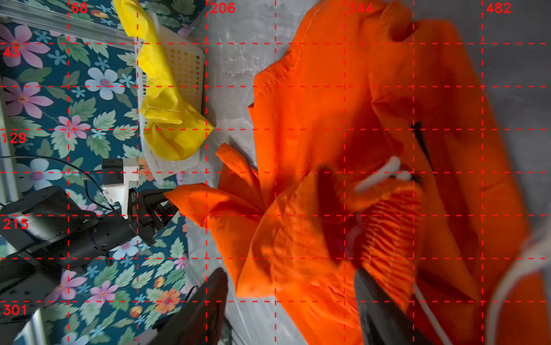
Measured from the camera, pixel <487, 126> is 12.3 cm away.
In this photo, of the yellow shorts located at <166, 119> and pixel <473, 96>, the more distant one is the yellow shorts located at <166, 119>.
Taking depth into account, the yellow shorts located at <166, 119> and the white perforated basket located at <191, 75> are 12.8 cm apart.
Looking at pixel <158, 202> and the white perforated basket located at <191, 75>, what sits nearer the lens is pixel <158, 202>.
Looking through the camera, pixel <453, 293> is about 13.2 cm away.
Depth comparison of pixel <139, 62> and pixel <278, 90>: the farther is pixel <139, 62>.
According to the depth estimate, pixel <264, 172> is 28.5 cm from the camera.
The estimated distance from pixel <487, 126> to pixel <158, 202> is 44.5 cm.
